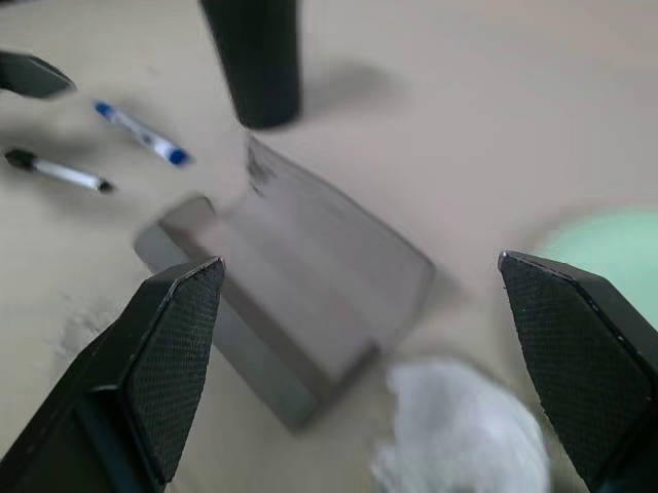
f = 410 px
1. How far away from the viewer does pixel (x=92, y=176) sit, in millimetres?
339 millimetres
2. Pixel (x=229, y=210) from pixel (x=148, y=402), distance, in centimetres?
25 centimetres
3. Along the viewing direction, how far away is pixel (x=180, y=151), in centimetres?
34 centimetres
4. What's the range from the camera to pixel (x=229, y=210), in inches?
12 inches
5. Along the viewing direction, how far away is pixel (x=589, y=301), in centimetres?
7 centimetres
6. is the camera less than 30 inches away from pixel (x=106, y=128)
yes
